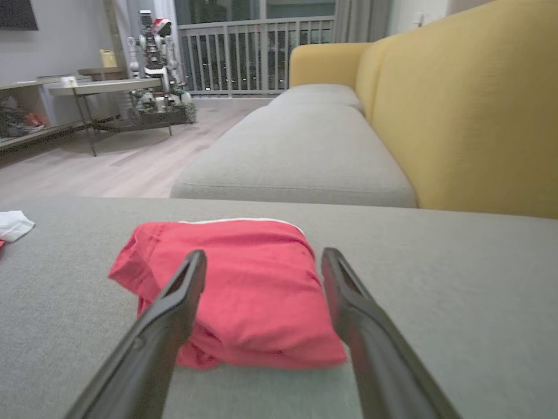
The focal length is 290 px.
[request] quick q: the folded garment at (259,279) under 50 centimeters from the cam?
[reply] yes
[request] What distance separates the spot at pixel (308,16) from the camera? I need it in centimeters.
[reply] 337.5 centimeters
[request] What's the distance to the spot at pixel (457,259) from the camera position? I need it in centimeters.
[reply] 31.5 centimeters
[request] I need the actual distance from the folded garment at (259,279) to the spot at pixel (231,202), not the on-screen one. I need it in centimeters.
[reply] 26.6 centimeters
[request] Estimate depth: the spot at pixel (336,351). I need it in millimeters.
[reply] 184 millimeters
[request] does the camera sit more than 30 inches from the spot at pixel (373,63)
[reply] yes
